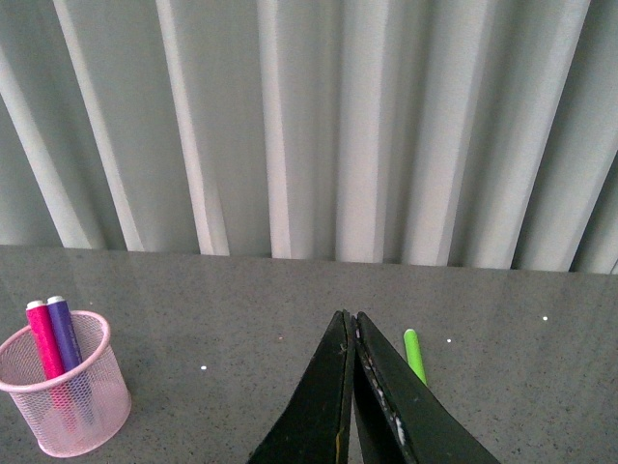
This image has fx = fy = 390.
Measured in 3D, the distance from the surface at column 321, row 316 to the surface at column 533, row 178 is 34.8 cm.
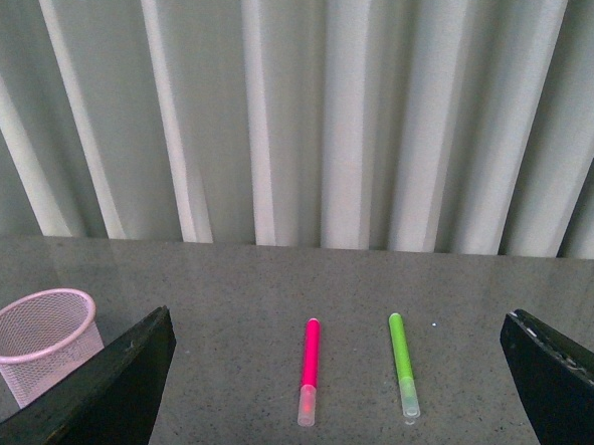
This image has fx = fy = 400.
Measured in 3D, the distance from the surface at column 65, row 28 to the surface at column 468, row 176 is 58.3 cm.
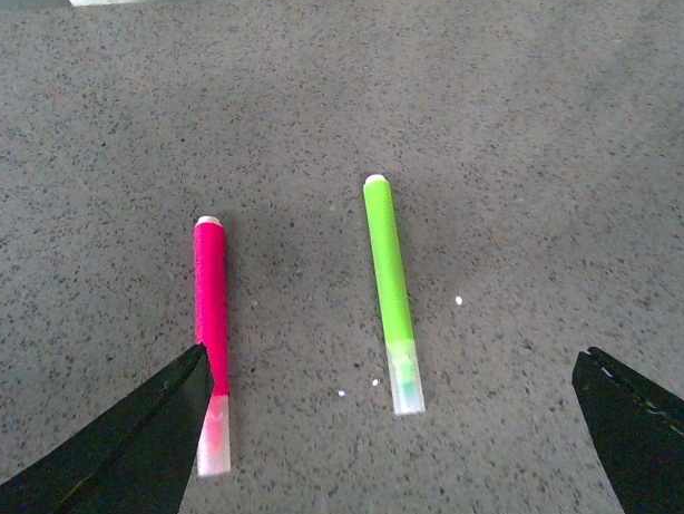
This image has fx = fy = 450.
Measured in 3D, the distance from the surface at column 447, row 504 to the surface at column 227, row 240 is 17.7 cm.
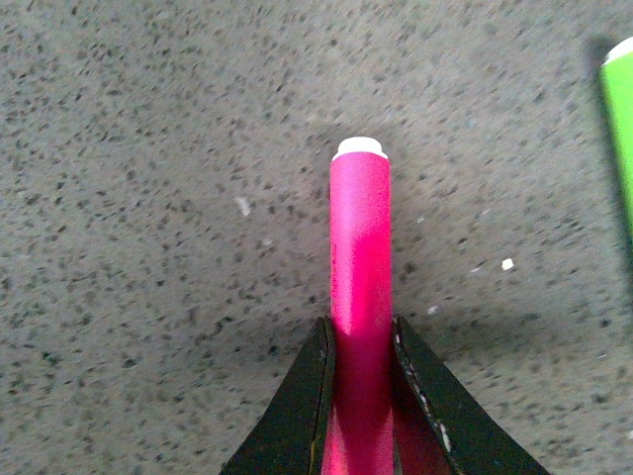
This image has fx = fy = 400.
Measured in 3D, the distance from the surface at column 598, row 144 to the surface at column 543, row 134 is 1.7 cm.
